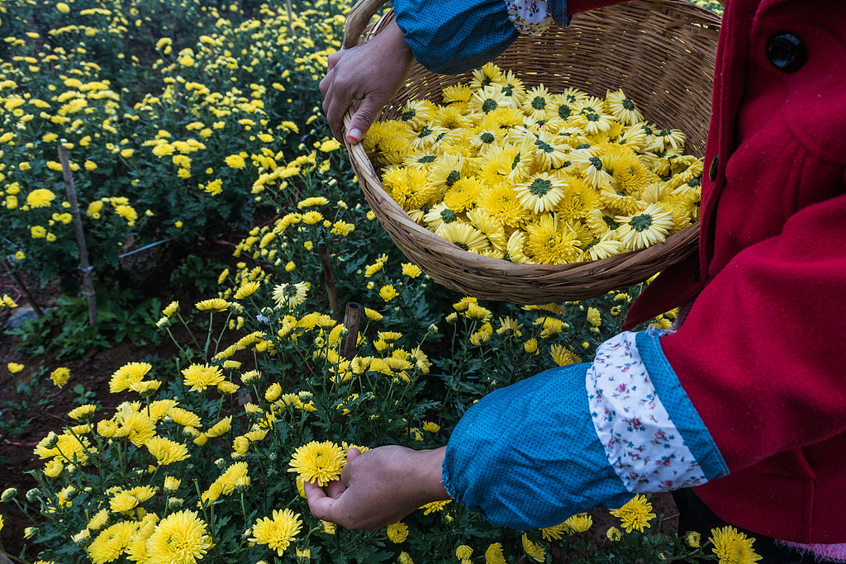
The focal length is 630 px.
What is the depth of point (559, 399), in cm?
62.7
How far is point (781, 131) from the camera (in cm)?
64.7
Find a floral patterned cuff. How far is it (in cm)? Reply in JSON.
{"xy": [648, 417], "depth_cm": 58.5}
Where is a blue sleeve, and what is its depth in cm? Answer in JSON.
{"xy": [579, 438], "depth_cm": 60.6}
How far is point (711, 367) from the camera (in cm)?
57.7
